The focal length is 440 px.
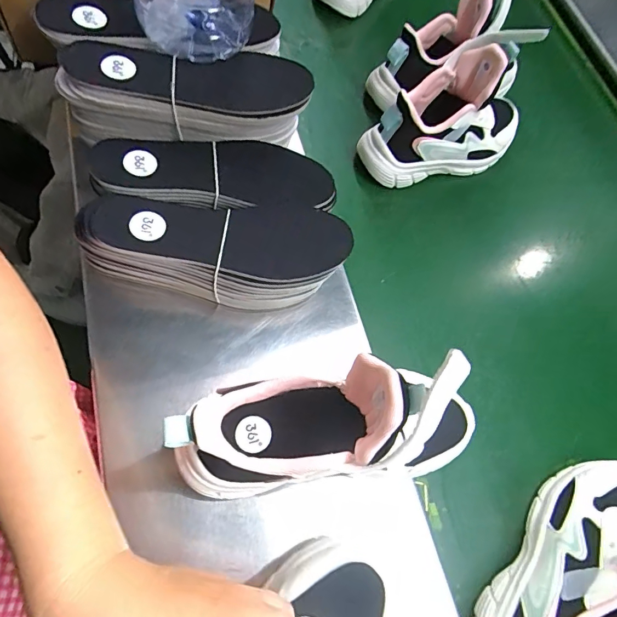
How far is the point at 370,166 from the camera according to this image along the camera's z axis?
51.6cm

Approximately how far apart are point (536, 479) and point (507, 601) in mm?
120

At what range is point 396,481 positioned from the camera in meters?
0.38

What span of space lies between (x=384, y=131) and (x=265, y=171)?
0.15m

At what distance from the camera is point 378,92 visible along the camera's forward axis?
554 millimetres

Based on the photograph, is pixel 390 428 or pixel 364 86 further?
pixel 364 86

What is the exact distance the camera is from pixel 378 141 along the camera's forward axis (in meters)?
0.50

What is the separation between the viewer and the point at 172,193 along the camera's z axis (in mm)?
373

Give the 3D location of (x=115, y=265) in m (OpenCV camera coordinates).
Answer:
(-0.163, -0.036, 0.367)

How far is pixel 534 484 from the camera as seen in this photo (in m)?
0.42

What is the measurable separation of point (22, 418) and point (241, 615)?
0.13 metres

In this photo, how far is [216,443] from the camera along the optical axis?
10.24 inches

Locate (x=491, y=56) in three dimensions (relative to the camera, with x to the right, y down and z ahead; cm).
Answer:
(19.2, -26.4, 45.6)

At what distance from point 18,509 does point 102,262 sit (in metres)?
0.23

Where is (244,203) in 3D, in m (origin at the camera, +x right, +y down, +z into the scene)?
(-0.057, -0.093, 0.384)

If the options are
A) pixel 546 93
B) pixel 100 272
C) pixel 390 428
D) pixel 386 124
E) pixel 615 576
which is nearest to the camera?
pixel 390 428

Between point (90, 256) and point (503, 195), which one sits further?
point (503, 195)

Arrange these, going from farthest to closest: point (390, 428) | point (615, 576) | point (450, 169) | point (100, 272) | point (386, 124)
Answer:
1. point (450, 169)
2. point (386, 124)
3. point (100, 272)
4. point (615, 576)
5. point (390, 428)

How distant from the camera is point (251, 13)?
397 millimetres

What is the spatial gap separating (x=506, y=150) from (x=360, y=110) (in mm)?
198

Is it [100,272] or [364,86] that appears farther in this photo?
[364,86]

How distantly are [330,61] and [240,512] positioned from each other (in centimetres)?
58.5

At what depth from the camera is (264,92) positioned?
0.39m
